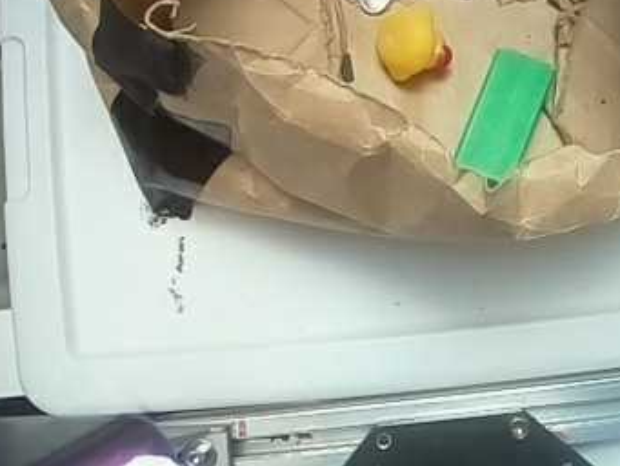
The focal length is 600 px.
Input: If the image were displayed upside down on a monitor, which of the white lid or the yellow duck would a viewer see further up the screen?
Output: The white lid
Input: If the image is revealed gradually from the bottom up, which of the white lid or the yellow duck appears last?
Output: The yellow duck
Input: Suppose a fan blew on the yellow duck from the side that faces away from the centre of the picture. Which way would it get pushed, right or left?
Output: Left
